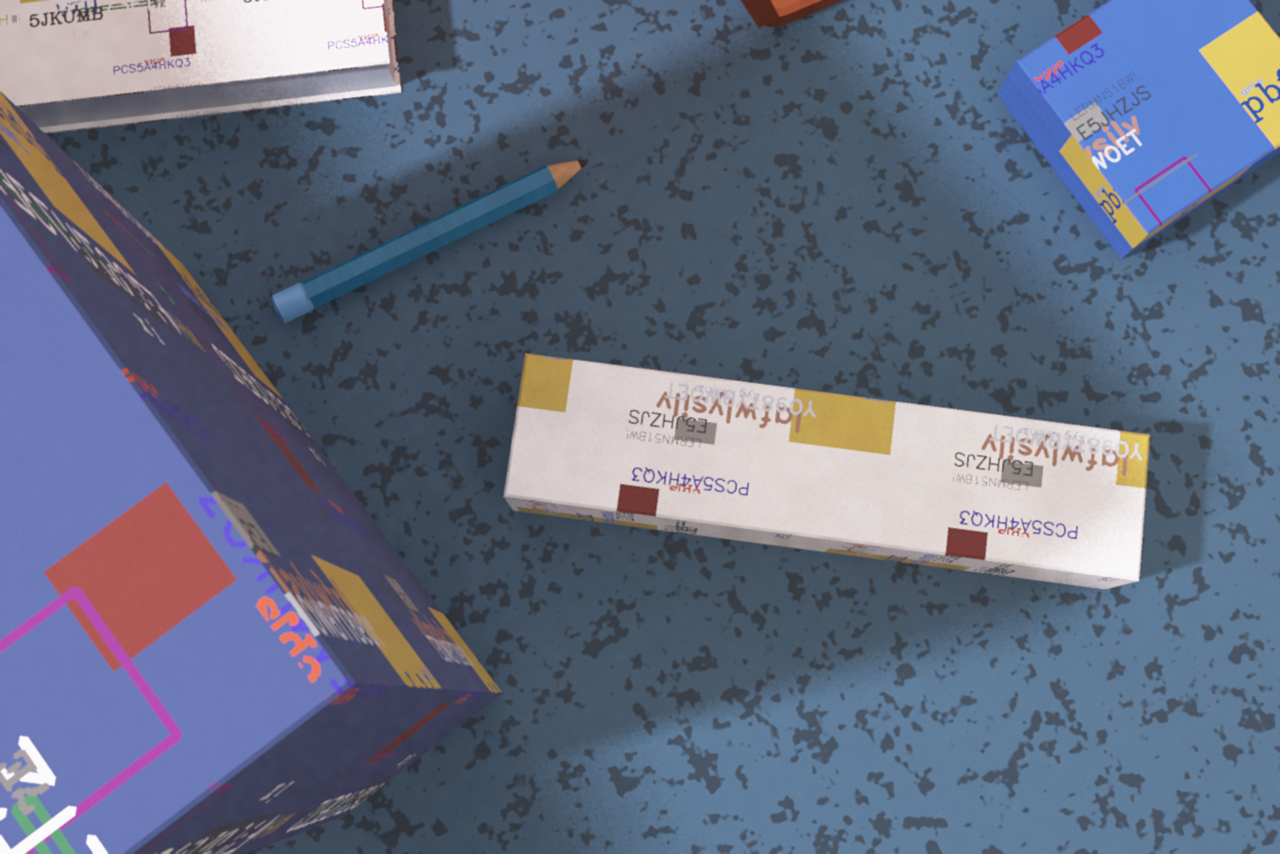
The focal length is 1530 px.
distance camera to the pencil at <422, 240>:
20 inches
the spot at pixel <309, 33> distance from the box at <828, 472>:
9 inches
3D dist the spot at pixel <1208, 839> to the spot at pixel <539, 288>:
11 inches
